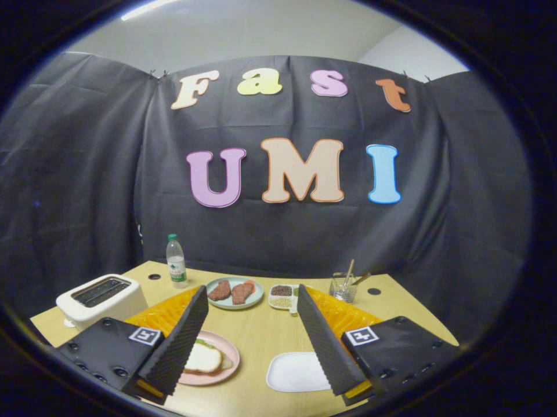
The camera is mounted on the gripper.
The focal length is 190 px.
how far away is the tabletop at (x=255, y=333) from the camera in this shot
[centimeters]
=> Approximately 38.7 centimeters.
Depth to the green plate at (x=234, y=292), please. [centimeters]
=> Approximately 57.0 centimeters.
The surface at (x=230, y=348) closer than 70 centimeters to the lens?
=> Yes.
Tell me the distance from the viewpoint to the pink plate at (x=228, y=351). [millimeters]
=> Approximately 282 millimeters.
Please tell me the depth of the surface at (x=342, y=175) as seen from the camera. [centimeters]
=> Approximately 85.3 centimeters.
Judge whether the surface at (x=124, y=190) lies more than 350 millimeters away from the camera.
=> Yes.
